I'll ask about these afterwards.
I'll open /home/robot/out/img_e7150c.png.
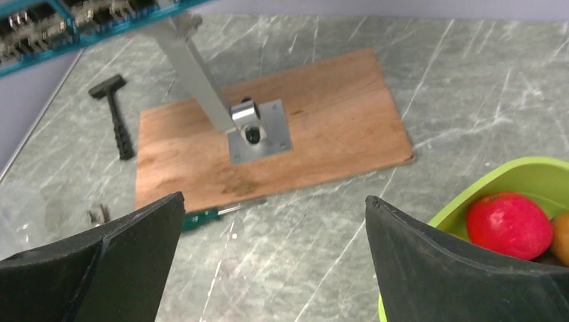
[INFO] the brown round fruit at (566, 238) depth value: 31.6 centimetres
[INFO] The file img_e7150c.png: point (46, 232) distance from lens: 52.9 centimetres
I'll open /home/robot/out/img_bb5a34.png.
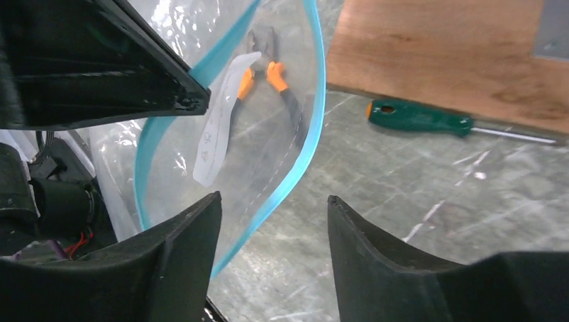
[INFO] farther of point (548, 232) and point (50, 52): point (548, 232)
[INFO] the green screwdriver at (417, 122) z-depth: 26.6 centimetres
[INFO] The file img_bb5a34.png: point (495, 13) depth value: 27.3 centimetres
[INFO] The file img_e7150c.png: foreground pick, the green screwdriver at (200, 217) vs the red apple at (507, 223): the red apple
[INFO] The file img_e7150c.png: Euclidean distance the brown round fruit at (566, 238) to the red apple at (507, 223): 6.0 centimetres
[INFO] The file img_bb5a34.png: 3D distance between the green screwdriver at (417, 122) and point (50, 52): 25.4 centimetres
